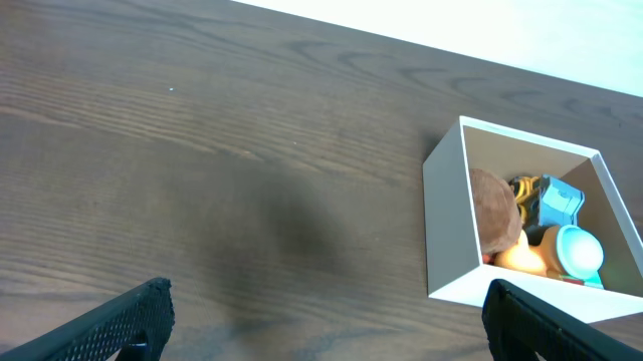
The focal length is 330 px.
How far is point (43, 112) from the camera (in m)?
0.390
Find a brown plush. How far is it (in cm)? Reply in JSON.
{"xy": [498, 221], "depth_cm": 33.8}
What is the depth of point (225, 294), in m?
0.321
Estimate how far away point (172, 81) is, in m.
0.459
